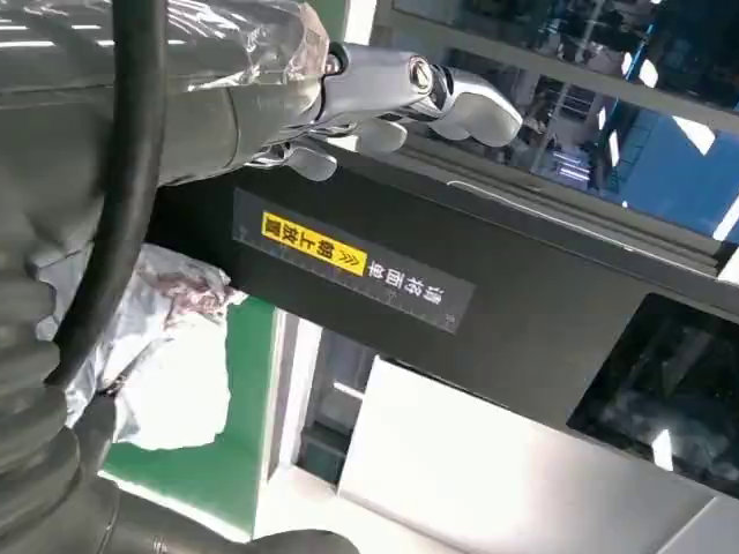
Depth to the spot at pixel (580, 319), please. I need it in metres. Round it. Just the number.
0.35
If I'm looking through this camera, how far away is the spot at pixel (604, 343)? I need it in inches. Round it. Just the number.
14
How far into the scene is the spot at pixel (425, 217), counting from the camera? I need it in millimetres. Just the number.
363
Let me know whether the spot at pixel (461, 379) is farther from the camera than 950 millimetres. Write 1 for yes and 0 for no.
0
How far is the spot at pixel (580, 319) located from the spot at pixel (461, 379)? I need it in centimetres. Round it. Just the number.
11
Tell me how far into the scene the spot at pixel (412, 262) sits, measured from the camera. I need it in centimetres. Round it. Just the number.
38
